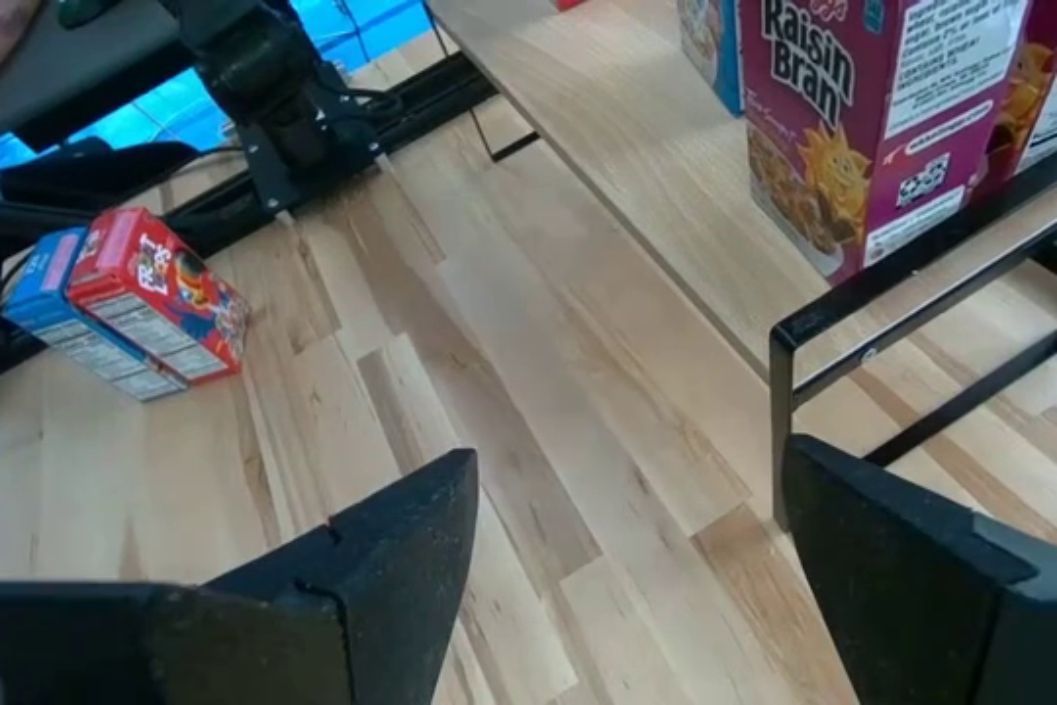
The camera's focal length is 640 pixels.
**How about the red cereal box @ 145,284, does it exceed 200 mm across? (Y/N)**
N.

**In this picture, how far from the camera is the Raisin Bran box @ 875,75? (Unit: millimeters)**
156 mm.

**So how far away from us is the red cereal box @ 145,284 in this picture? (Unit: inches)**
17.2 in.

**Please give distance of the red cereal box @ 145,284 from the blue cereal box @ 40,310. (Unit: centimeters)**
6.7 cm.

